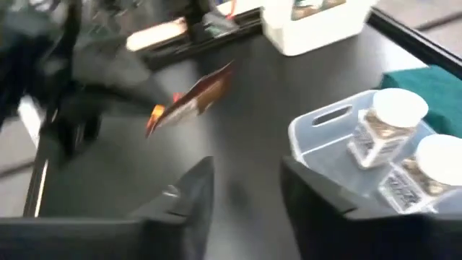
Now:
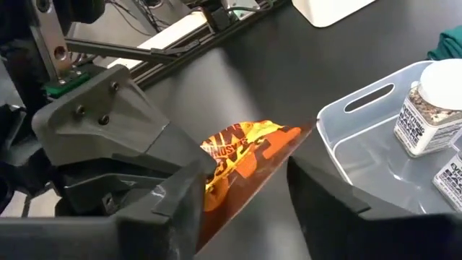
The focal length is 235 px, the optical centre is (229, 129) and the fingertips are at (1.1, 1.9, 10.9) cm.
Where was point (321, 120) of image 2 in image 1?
[293, 129]
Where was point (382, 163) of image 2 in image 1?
[337, 174]
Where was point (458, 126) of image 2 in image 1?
[398, 143]
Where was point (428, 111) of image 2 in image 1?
[378, 127]
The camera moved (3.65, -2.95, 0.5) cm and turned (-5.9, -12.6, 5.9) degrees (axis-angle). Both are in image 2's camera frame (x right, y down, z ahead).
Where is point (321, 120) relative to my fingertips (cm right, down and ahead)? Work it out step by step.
In image 1: (293, 129)
Lens distortion: small
Without the rotation = (293, 129) rotated by (5.9, 12.6, -5.9) degrees = (352, 93)
Parallax in x = 352 − 321 = 31 px
Pixels from centre = 352 − 229 = 123 px
Depth = (focal length × move right − pixels from centre × move ahead) / parallax = (235 × 3.65 − 123 × 0.5) / 31 = (857.75 − 61.5) / 31 = 796.25 / 31 = 25.7 cm
Right of the camera = (x − centre x) × depth / focal length = (321 − 229) × 25.7 / 235 = 10.1 cm
Down from the camera = (y − centre y) × depth / focal length = (120 − 129) × 25.7 / 235 = -1.0 cm
Offset = (right, down, depth) − fingertips = (10.1, -1.0, 25.7) − (1.1, 1.9, 10.9) = (9.0, -2.9, 14.8) cm
Between the fingers? no
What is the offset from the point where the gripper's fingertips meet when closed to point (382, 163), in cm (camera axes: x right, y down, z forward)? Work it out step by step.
In image 1: (337, 174)
Lens distortion: small
Without the rotation = (337, 174) rotated by (5.9, 12.6, -5.9) degrees = (409, 138)
Parallax in x = 409 − 382 = 27 px
Pixels from centre = 409 − 229 = 180 px
Depth = (focal length × move right − pixels from centre × move ahead) / parallax = (235 × 3.65 − 180 × 0.5) / 27 = (857.75 − 90) / 27 = 767.75 / 27 = 28.4 cm
Right of the camera ≈ 18.7 cm
Down from the camera ≈ 4.2 cm
Offset = (right, down, depth) − fingertips = (18.7, 4.2, 28.4) − (1.1, 1.9, 10.9) = (17.6, 2.3, 17.5) cm
Between the fingers? no
